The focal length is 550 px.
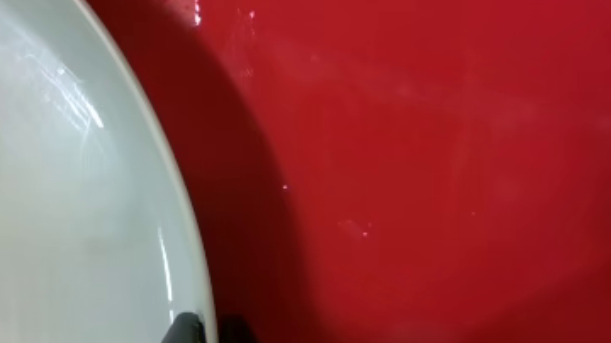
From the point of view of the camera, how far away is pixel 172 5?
97 millimetres

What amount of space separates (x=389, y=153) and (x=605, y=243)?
3.5 cm

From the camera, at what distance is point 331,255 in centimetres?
9.9

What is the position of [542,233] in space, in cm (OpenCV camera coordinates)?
(3.7, 1.0, 9.6)

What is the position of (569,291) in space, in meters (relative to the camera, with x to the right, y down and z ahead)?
(0.041, 0.019, 0.096)

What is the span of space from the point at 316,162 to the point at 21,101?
57mm

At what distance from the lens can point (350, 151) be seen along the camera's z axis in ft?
0.318

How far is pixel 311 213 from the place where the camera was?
99mm

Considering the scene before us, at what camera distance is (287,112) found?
0.097m

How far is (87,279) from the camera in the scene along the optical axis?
0.101 metres

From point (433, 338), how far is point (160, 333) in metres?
0.048

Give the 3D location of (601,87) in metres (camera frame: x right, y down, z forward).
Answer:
(0.045, -0.013, 0.092)

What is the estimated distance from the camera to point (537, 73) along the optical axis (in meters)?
0.093

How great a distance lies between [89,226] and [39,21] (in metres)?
0.040

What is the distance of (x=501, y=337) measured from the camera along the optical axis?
0.322 feet

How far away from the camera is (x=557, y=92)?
0.304ft
